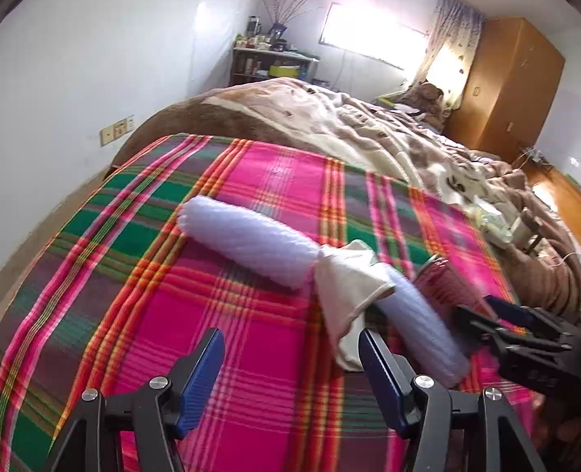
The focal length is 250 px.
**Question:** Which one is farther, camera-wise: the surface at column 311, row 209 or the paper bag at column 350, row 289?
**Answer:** The surface at column 311, row 209.

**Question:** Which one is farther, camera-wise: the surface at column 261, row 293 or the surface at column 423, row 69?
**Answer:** The surface at column 423, row 69.

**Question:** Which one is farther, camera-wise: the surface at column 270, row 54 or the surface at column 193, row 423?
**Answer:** The surface at column 270, row 54.

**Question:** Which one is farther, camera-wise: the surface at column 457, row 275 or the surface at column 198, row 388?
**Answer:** The surface at column 457, row 275.

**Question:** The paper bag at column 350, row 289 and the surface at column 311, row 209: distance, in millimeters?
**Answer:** They're about 139 mm apart.

